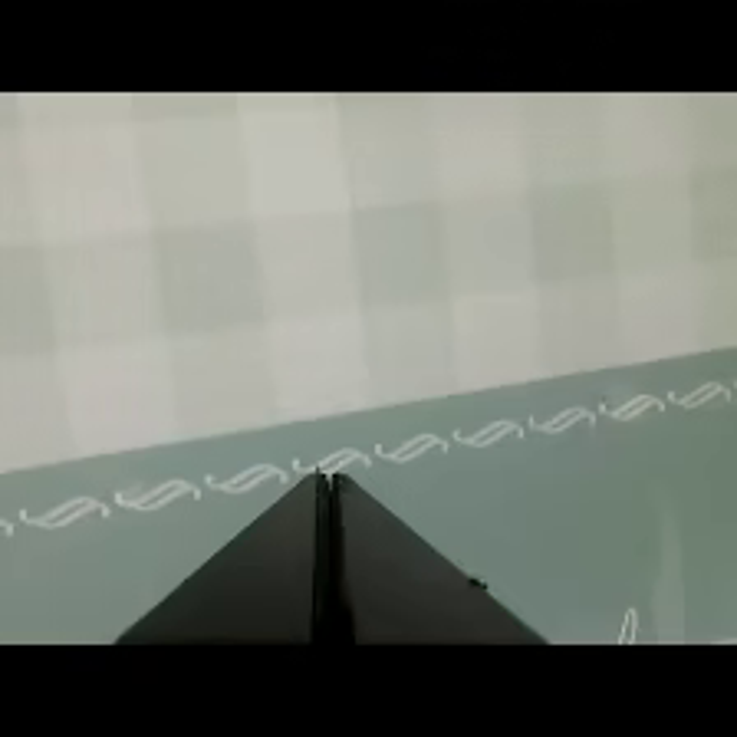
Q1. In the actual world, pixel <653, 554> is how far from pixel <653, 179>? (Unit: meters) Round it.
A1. 0.17 meters.

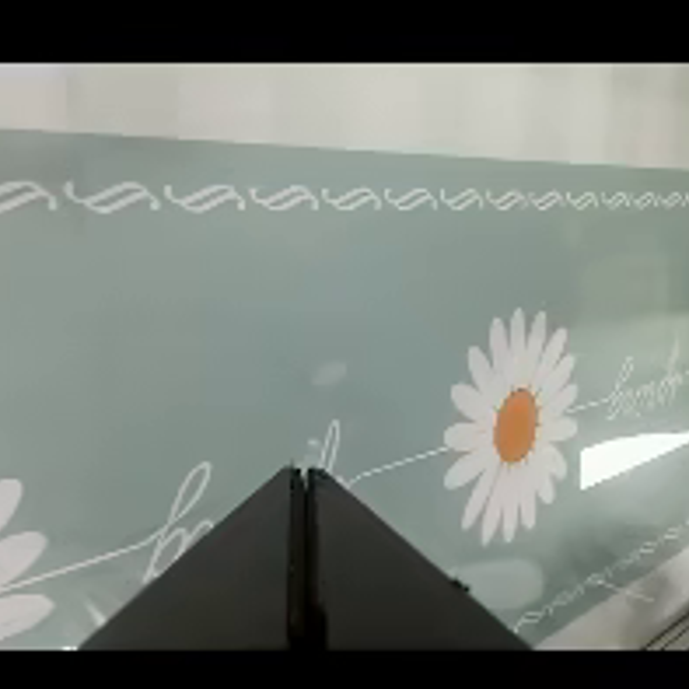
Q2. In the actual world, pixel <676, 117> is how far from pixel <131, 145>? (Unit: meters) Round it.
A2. 0.37 meters.

